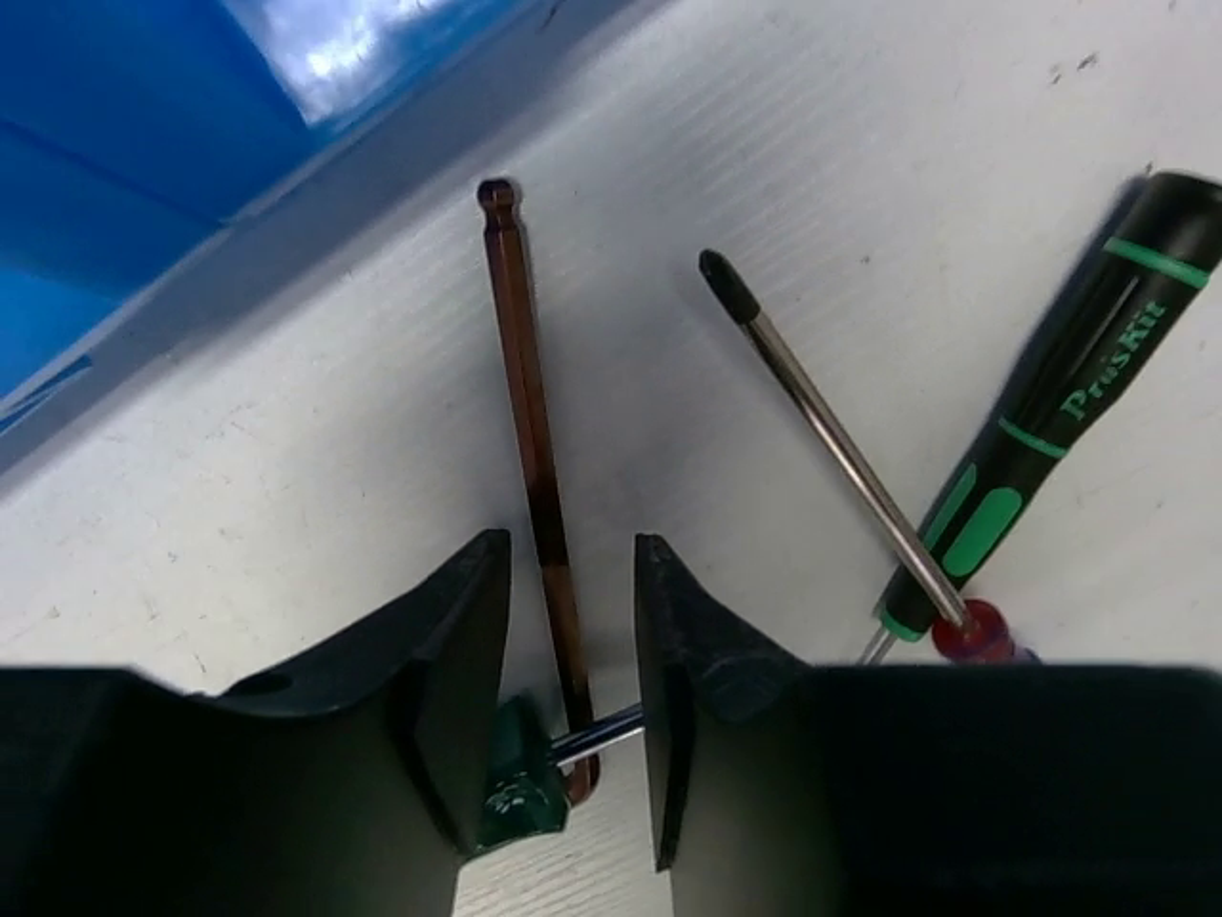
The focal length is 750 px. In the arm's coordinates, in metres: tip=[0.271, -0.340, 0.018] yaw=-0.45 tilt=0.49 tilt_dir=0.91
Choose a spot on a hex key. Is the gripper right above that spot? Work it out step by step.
Hex key: pixel (520, 363)
Going straight down, the gripper lands at: (568, 545)
Offset right in the image ≈ -0.008 m
Offset up in the image ≈ 0.038 m
Image right, in the arm's axes = (cos(yaw), sin(yaw)) = (cos(-0.45), sin(-0.45)) = (0.900, -0.435)
Image up, in the arm's axes = (-sin(yaw), cos(yaw)) = (0.435, 0.900)
Move = offset right · image right + offset up · image up = -0.008 · (0.900, -0.435) + 0.038 · (0.435, 0.900) = (0.009, 0.038) m
New position = tip + move = (0.271, -0.340) + (0.009, 0.038) = (0.280, -0.302) m
Length of the move = √(0.009² + 0.038²) = 0.039 m
Lined up (within 0.02 m)? 0.039 ≥ 0.02, so no
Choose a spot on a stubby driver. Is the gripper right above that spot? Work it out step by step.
Stubby driver: pixel (512, 799)
Going straight down, the gripper lands at: (568, 545)
Offset right in the image ≈ -0.015 m
Offset up in the image ≈ -0.053 m
Image right, in the arm's axes = (cos(yaw), sin(yaw)) = (cos(-0.45), sin(-0.45)) = (0.900, -0.435)
Image up, in the arm's axes = (-sin(yaw), cos(yaw)) = (0.435, 0.900)
Move = offset right · image right + offset up · image up = -0.015 · (0.900, -0.435) + (-0.053) · (0.435, 0.900) = (-0.037, -0.041) m
New position = tip + move = (0.271, -0.340) + (-0.037, -0.041) = (0.234, -0.381) m
Length of the move = √((-0.037)² + (-0.041)²) = 0.055 m
Lined up (within 0.02 m)? 0.055 ≥ 0.02, so no
